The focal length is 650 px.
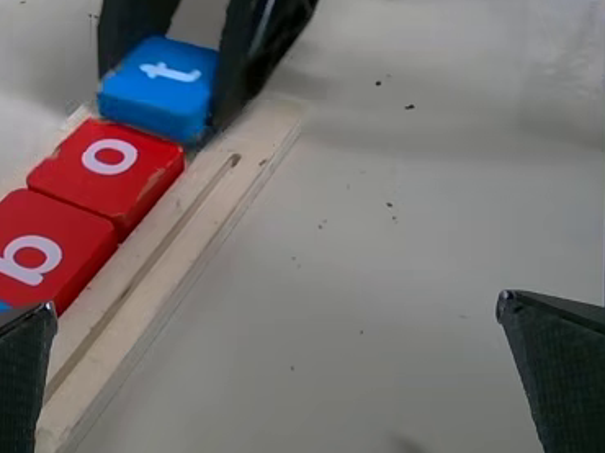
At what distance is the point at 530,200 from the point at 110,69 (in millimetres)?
120

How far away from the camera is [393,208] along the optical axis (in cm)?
17.6

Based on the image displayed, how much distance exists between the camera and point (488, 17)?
0.823 ft

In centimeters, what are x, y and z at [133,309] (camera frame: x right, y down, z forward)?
(-3.8, 1.9, 14.2)

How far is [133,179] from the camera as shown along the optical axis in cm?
15.7

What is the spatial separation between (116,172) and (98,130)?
0.70 inches

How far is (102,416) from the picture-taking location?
125 millimetres

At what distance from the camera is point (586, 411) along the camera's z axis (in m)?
0.083

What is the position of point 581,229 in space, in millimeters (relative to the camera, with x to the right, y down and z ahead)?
(72, 1, 177)

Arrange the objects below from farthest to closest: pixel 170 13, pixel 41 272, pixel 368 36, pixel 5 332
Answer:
pixel 368 36
pixel 170 13
pixel 41 272
pixel 5 332

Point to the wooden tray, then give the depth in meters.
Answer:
[192,218], 0.163 meters

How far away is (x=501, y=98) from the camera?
8.45 inches

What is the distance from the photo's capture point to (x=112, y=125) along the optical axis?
0.560 feet

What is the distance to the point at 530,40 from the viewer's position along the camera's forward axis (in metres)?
0.241

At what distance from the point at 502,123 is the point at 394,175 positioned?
4.4 cm

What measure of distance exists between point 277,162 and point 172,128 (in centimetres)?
3.2

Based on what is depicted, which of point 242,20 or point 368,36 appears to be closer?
point 242,20

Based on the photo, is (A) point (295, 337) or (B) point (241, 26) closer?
(A) point (295, 337)
